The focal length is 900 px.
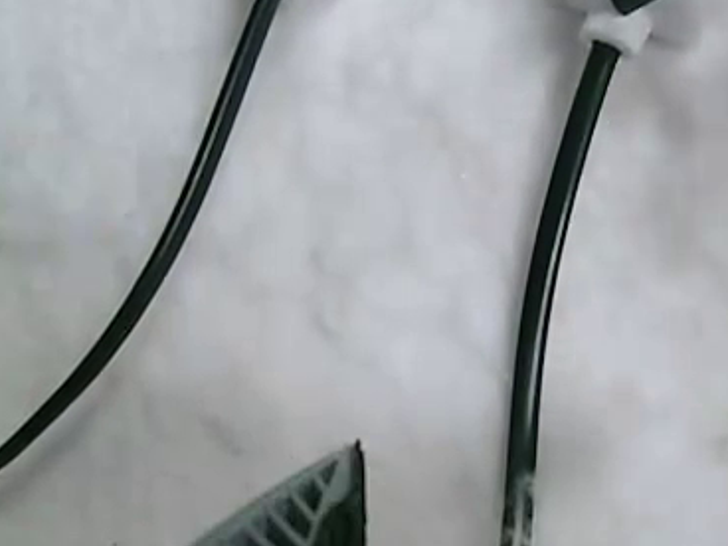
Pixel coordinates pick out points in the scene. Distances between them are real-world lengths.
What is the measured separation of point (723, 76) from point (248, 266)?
8.9 centimetres

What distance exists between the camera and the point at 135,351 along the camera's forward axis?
169 mm

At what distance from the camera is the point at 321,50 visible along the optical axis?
168mm

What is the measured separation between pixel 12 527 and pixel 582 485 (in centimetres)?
10.5

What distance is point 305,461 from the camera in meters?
0.16

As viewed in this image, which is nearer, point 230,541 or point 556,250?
point 230,541

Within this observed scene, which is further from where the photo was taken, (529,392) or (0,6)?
(0,6)

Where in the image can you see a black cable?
(545, 232)

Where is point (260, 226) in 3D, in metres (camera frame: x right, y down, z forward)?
(-0.019, -0.009, 0.166)

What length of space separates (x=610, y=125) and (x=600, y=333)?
36 mm

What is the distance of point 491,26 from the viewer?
0.16 m

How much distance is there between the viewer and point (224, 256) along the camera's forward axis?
0.548 ft

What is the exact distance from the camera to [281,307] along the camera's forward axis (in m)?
0.16

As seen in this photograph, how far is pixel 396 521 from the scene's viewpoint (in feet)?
0.50

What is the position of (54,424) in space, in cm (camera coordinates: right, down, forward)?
(-5.8, 2.8, 17.0)

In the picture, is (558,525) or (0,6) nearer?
(558,525)

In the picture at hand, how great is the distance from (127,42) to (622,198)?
9.9 cm

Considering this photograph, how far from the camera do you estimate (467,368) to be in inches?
6.07
